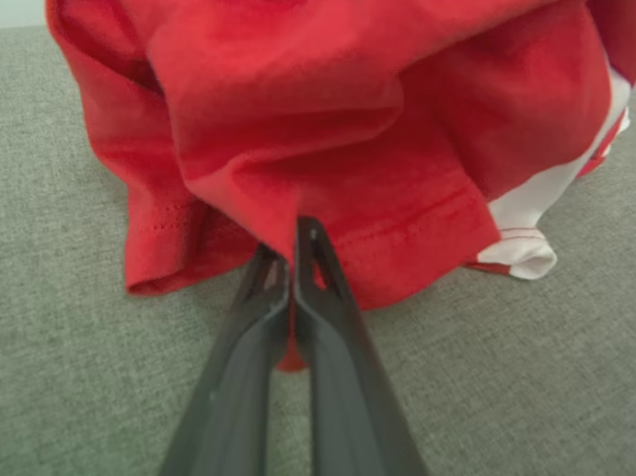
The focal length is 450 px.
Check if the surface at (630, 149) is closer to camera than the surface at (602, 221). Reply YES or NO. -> NO
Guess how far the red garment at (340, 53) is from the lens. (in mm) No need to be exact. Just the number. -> 82
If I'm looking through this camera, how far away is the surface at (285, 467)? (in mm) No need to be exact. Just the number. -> 112
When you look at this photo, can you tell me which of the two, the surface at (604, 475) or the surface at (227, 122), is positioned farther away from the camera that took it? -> surface at (604, 475)
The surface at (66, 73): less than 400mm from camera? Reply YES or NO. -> YES
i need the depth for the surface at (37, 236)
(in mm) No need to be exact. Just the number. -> 136
